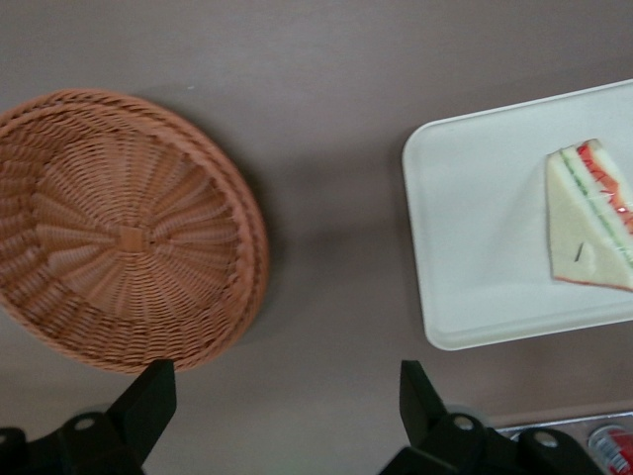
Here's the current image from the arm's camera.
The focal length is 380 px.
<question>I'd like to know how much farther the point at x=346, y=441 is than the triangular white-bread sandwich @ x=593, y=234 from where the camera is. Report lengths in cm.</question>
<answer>~17.1 cm</answer>
